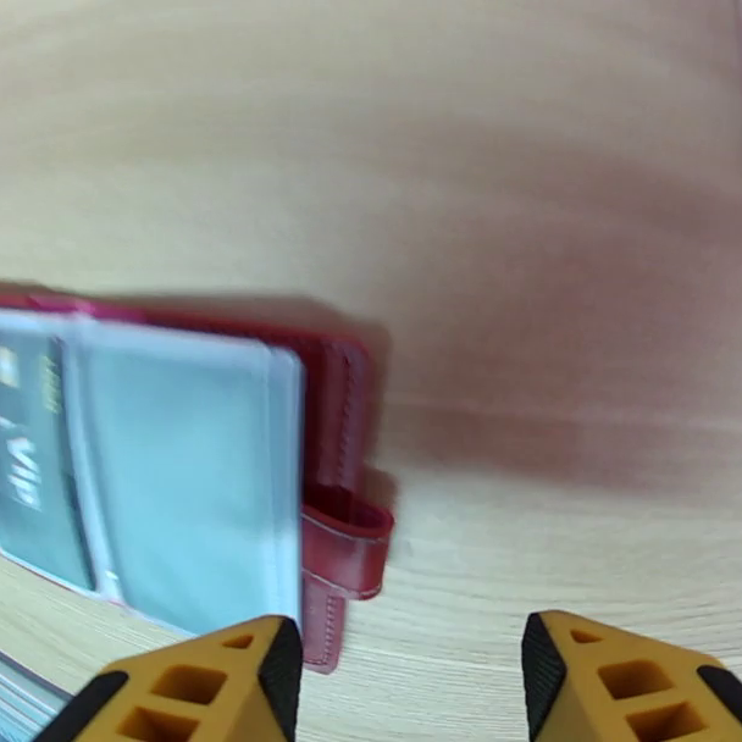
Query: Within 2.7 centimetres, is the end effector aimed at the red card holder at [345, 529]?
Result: Yes.
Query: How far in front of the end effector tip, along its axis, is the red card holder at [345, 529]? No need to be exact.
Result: 3 centimetres forward.
